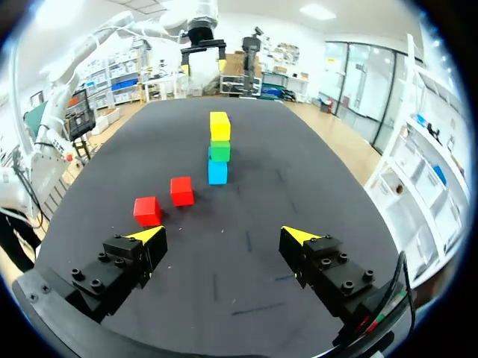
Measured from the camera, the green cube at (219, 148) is 24.6 centimetres away.
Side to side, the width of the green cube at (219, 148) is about 3.1 centimetres.
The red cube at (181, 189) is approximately 3.1 centimetres in width.
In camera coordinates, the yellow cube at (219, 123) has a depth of 24.2 centimetres.
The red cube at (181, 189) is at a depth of 21.1 centimetres.
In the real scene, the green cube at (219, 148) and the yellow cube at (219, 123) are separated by 4.1 centimetres, point to point.
